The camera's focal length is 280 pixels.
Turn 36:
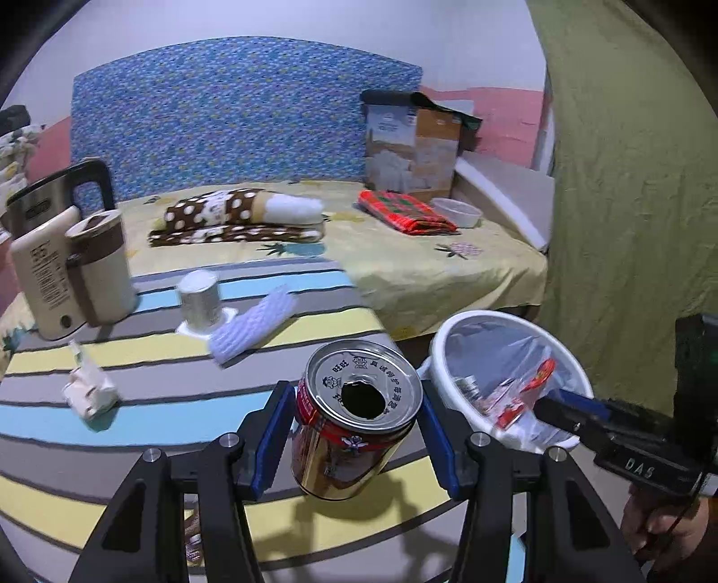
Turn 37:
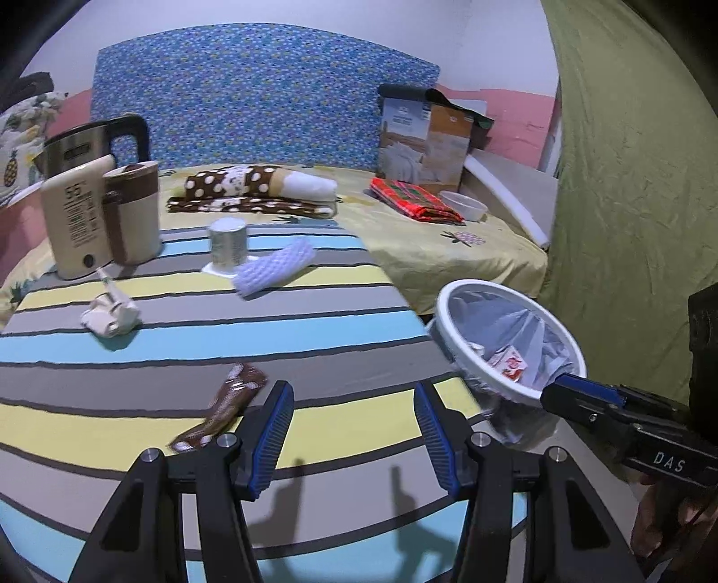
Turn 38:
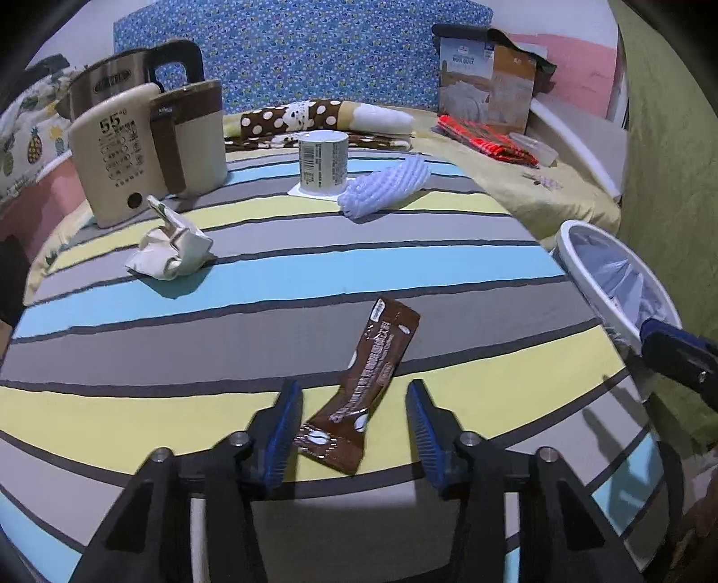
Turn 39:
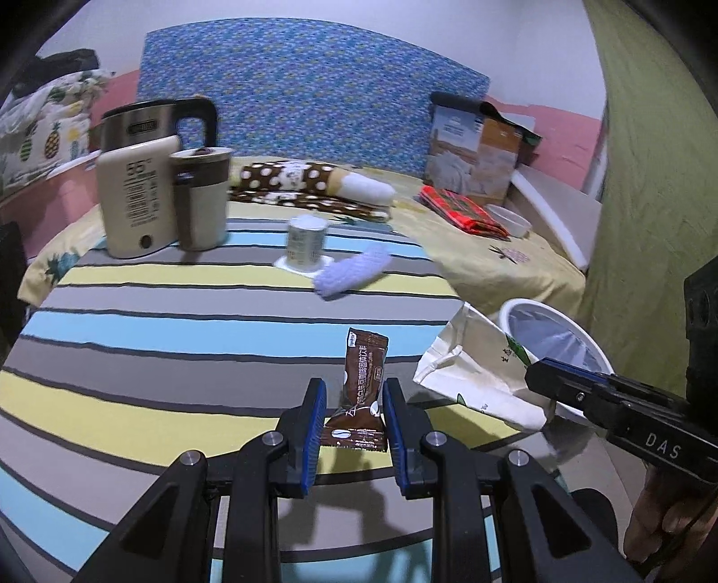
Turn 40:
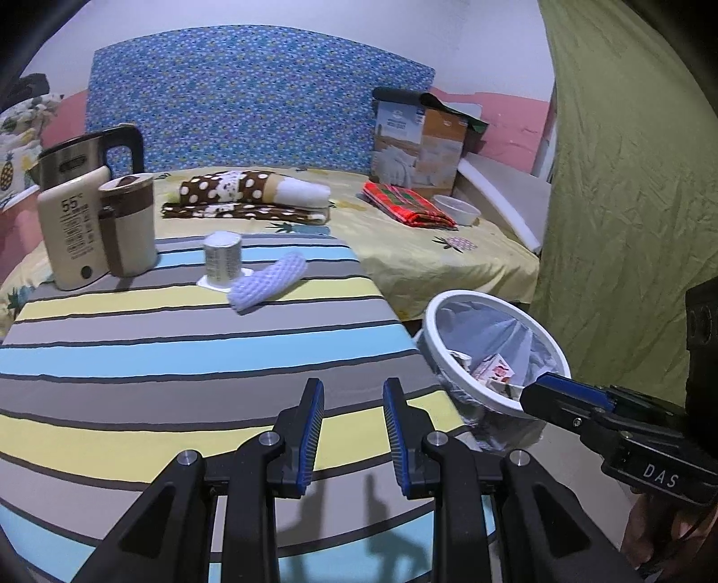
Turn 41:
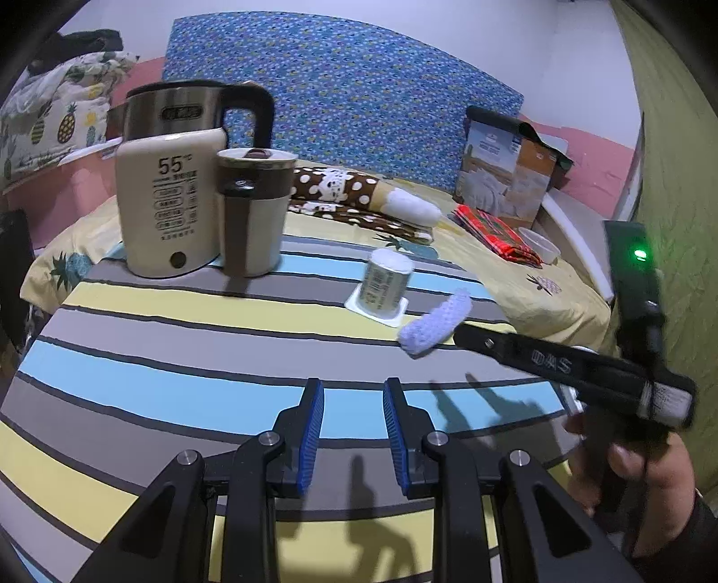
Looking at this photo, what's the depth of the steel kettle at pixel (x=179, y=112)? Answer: 17.2 centimeters
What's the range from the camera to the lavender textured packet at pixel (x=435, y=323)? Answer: 26.2 centimeters
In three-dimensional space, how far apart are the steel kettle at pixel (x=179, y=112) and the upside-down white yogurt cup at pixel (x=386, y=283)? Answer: 27.7 centimeters
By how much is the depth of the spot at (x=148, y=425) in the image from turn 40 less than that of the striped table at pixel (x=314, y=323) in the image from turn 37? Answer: 11.1 centimeters
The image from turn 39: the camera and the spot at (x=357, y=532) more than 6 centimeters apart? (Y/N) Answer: Y
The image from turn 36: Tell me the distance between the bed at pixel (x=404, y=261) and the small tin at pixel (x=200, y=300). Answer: 53.2 centimeters
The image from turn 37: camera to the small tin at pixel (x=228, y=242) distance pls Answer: 28.9 centimeters
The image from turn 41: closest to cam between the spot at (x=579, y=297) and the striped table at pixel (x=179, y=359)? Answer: the striped table at pixel (x=179, y=359)
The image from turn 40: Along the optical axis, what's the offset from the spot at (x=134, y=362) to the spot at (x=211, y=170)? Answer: 87.3 centimeters
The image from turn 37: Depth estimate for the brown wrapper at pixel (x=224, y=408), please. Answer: 17.1 centimeters
